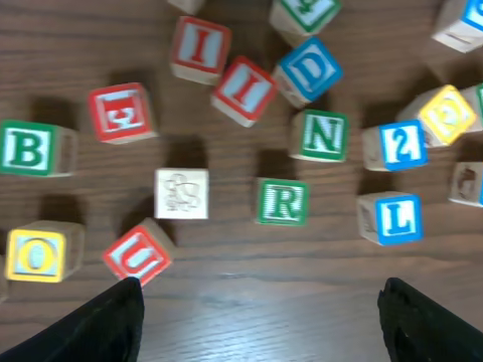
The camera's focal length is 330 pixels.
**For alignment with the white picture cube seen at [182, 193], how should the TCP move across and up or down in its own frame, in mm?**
45 mm left; 21 mm down

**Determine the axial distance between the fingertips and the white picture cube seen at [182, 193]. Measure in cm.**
10.2 cm

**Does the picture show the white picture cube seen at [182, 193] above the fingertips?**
yes

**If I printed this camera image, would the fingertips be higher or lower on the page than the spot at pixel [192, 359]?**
higher

